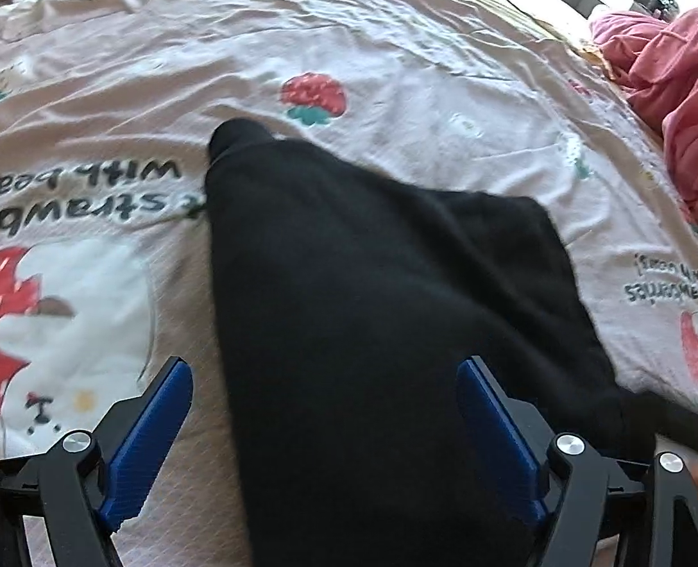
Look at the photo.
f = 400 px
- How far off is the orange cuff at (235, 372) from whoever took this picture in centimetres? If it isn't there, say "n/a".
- n/a
- How far back from the lens is the spot at pixel (446, 135) in centimetres?
- 32.2 centimetres.
